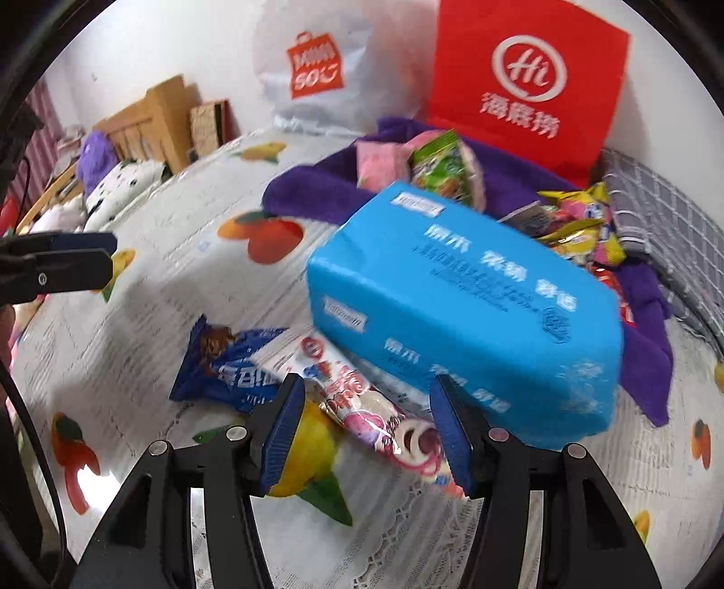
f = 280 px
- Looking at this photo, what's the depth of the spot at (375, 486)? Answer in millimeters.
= 109
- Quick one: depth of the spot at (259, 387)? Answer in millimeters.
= 122
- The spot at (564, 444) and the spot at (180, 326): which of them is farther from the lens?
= spot at (180, 326)
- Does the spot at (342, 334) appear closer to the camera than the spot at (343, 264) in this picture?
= no
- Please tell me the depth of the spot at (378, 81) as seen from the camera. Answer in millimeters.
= 262
